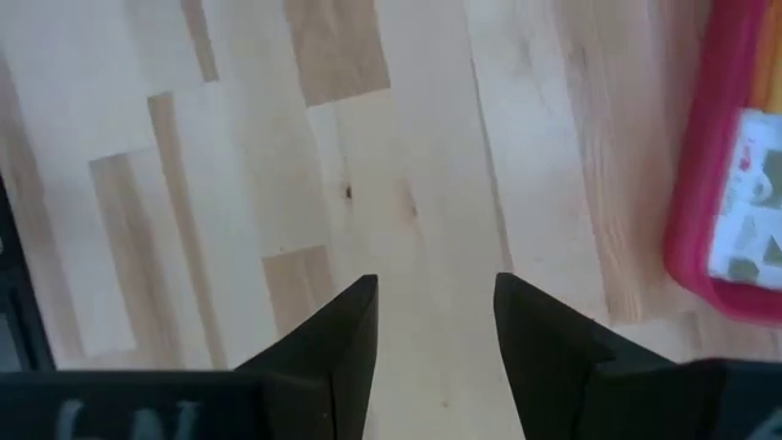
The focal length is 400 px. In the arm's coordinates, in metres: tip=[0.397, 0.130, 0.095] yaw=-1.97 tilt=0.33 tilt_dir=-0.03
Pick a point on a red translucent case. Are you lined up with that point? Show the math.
Red translucent case: at (750, 303)
Going straight down, the gripper lands at: (439, 246)
Offset right in the image ≈ 0.136 m
Offset up in the image ≈ -0.020 m
Image right, in the arm's axes = (cos(yaw), sin(yaw)) = (cos(-1.97), sin(-1.97)) = (-0.389, -0.921)
Image up, in the arm's axes = (-sin(yaw), cos(yaw)) = (0.921, -0.389)
Move = offset right × image right + offset up × image up = 0.136 × (-0.389, -0.921) + (-0.020) × (0.921, -0.389) = (-0.071, -0.117) m
Goal = tip + move = (0.397, 0.130) + (-0.071, -0.117) = (0.326, 0.013) m
Distance to move = √((-0.071)² + (-0.117)²) = 0.137 m
Lined up (within 0.02 m)? 0.137 ≥ 0.02, so no
